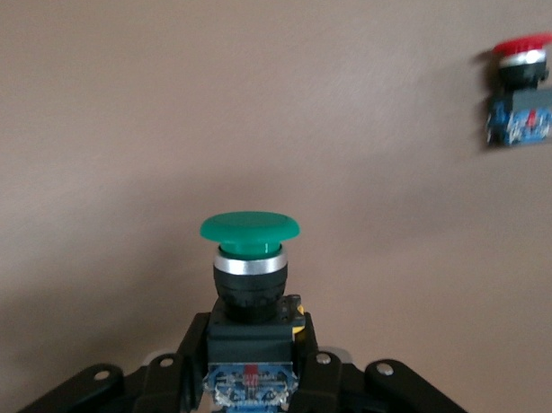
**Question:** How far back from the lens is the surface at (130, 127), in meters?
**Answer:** 0.274

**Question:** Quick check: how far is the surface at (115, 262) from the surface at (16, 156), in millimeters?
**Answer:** 114

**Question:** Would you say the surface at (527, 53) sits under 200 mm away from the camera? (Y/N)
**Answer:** N

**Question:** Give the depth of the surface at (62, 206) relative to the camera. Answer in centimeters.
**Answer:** 28.2

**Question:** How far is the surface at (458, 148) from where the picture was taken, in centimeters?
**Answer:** 28.7

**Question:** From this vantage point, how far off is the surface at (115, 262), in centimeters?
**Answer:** 29.1

